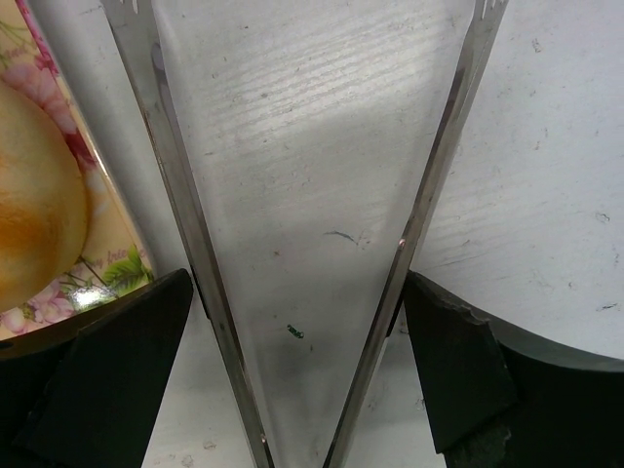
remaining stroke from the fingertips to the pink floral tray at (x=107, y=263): 0.006 meters
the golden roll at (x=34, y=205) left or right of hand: Left
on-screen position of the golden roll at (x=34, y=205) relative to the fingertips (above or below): Above
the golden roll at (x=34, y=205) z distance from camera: 0.113 meters
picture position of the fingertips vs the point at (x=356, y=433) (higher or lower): Higher
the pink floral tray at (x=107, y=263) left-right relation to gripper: Left
